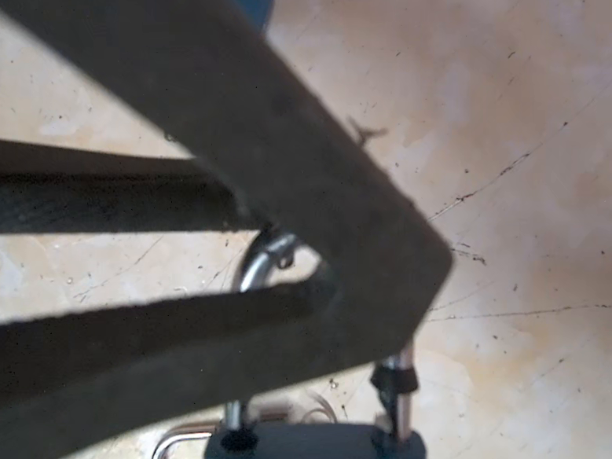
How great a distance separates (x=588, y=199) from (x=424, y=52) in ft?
0.298

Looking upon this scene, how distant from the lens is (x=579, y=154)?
225mm

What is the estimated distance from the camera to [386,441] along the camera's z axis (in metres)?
0.088

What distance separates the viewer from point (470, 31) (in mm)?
228

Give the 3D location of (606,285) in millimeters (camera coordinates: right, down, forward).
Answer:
(126, 22, 223)

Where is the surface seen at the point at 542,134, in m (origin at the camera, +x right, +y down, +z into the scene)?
(0.101, -0.038, 0.225)

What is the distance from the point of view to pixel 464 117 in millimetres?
227

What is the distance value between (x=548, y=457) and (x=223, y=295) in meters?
0.214

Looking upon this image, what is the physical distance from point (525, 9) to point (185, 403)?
23.0 cm

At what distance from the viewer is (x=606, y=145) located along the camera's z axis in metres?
0.225

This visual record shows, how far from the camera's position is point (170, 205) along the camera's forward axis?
87 mm

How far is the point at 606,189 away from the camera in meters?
0.224

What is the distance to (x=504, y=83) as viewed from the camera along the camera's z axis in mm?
227

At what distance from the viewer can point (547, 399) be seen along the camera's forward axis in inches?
8.77

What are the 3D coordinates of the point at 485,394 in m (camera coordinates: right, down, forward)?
(0.075, 0.064, 0.224)
